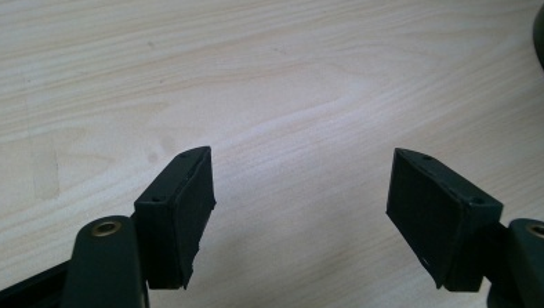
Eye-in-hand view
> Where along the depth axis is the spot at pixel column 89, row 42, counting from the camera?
~6.7 inches
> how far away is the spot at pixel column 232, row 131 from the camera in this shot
~5.8 inches
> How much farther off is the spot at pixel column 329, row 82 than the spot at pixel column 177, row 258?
~3.6 inches
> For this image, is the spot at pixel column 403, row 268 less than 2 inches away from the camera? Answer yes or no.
No
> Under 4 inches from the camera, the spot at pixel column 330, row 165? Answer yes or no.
No
